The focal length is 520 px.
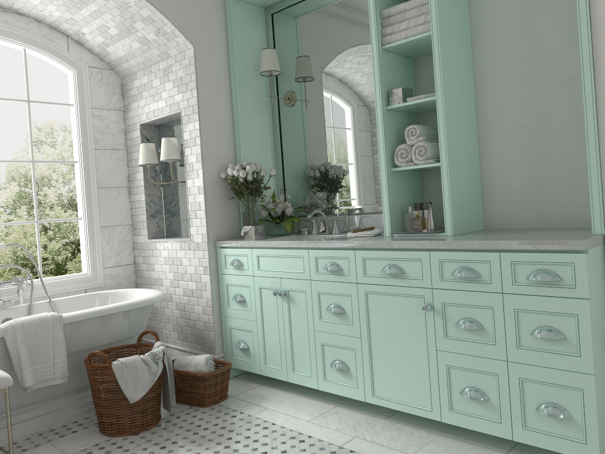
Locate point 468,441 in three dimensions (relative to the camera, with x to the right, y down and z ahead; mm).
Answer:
(934, 1330, 2949)

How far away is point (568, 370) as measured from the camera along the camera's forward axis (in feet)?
8.18

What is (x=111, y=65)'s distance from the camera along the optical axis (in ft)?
16.4

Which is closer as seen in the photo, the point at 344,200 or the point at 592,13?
the point at 592,13

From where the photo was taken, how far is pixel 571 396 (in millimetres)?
2495

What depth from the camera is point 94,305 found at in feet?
14.7

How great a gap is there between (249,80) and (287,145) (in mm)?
661

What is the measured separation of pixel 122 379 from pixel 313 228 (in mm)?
1814

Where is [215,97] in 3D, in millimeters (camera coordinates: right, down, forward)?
(-731, -910, 4423)

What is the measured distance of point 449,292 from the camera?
2.90 m

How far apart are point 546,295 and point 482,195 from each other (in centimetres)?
107

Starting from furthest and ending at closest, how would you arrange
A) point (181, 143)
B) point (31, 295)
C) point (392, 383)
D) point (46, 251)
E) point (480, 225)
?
point (46, 251) → point (181, 143) → point (31, 295) → point (480, 225) → point (392, 383)

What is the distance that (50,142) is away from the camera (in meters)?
9.55

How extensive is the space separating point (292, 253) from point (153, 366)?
1.18m

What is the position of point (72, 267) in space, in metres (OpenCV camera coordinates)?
(-4.26, 1.16, 9.72)

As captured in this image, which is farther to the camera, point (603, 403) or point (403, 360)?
point (403, 360)

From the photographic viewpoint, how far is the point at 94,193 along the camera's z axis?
4.86 meters

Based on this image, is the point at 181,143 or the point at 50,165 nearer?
the point at 181,143

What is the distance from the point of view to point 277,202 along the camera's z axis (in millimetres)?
4425

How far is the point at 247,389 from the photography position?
404cm

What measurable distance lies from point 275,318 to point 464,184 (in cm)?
167

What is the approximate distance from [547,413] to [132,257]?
387 centimetres

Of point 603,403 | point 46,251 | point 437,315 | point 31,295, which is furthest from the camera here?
point 46,251
